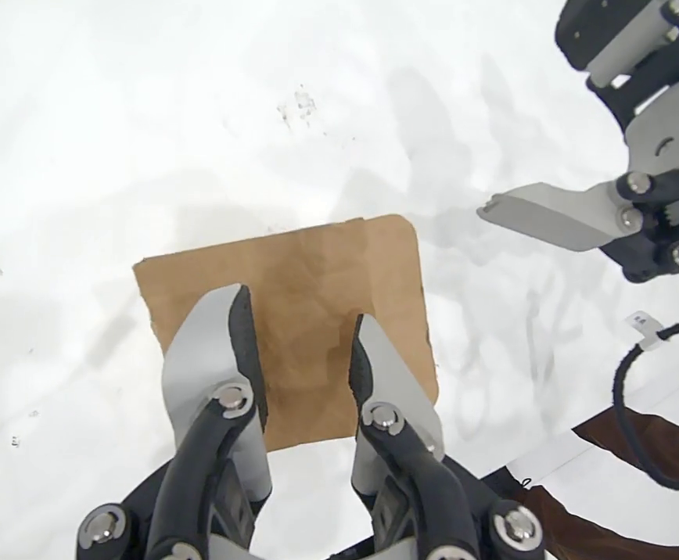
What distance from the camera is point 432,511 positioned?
6.4cm

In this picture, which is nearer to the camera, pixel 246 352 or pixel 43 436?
pixel 246 352

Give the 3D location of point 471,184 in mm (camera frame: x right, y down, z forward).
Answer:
(92, -66, 277)

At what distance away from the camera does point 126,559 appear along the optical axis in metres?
0.056

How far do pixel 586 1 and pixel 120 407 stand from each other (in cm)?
31.3

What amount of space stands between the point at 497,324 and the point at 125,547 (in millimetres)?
274

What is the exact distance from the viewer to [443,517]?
0.206 ft

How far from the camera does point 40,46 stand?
0.619 feet

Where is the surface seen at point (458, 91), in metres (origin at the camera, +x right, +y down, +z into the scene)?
(0.081, -0.129, 0.275)

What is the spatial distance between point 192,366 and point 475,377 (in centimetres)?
23.2

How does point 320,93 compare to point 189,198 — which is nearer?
point 189,198

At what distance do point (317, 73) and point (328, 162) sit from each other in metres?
0.054

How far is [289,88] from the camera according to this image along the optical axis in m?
0.234

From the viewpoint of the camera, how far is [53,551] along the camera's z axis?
0.582 feet

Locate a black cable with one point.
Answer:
(627, 424)

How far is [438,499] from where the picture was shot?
0.217 ft

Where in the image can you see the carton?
[333, 256]

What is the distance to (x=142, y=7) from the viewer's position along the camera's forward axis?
0.207 metres

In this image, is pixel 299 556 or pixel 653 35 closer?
pixel 653 35
